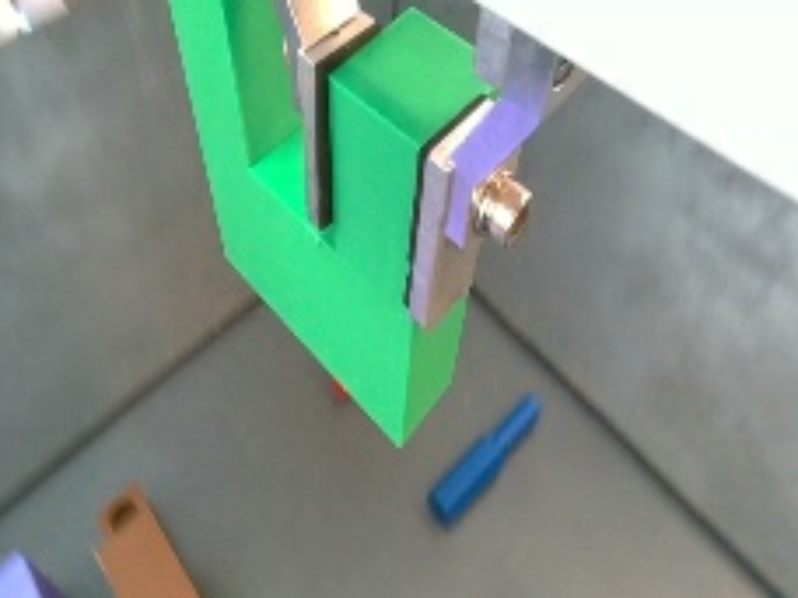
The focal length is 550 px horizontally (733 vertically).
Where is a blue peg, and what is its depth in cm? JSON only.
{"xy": [491, 456], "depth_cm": 38.2}
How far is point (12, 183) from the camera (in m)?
0.372
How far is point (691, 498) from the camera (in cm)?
37.7
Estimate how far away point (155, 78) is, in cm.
41.4
